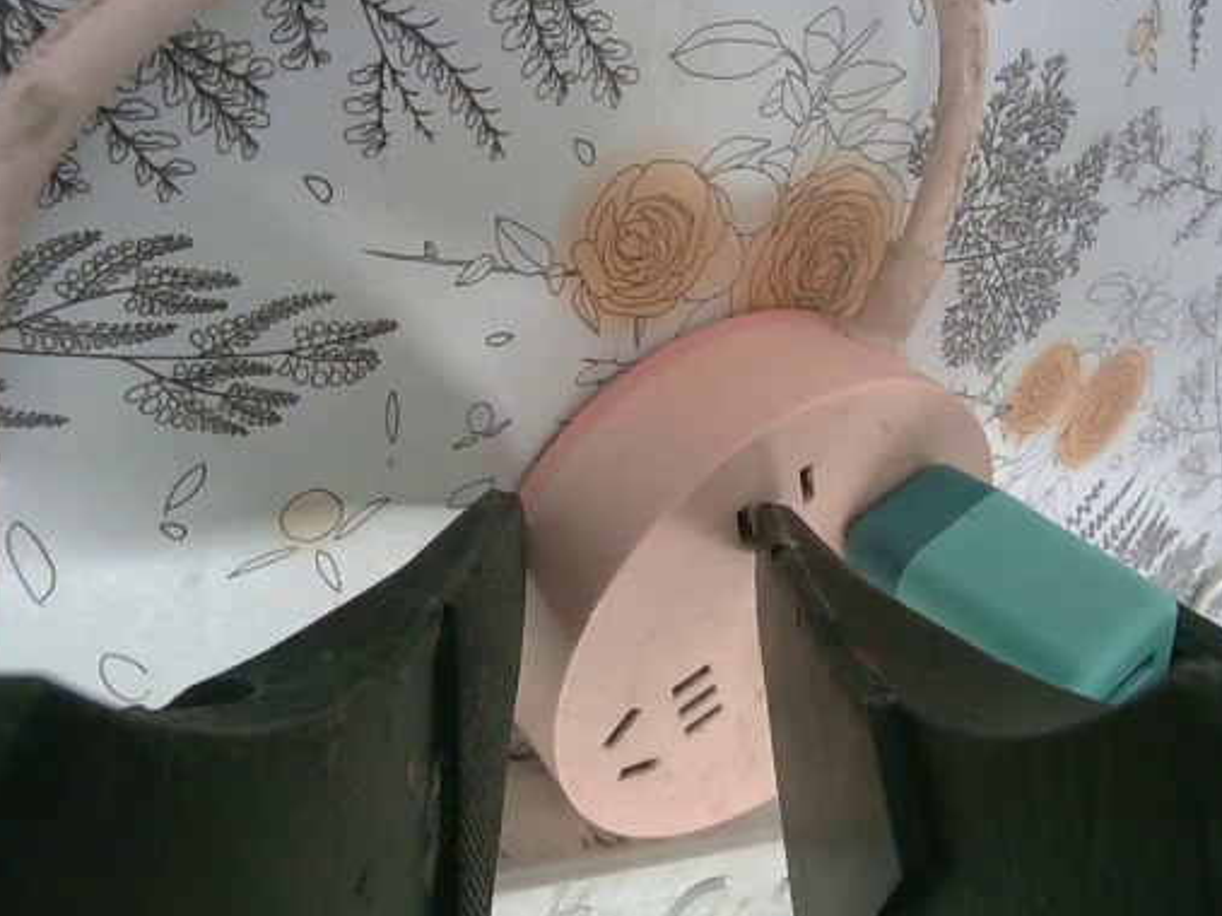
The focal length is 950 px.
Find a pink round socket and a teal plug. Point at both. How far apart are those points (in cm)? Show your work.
Pink round socket: at (758, 408), depth ~ 14.3 cm
Teal plug: at (950, 545), depth ~ 15.2 cm
Gap in the image plane ~ 3.9 cm
Depth gap = 15.2 - 14.3 = 0.9 cm
Total distance = sqrt(gap in the image plane**2 + depth gap**2) = sqrt(3.9**2 + 0.9**2) = 4.0 cm
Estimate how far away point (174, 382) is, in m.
0.12
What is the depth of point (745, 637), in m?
0.16
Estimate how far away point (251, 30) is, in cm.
10.2
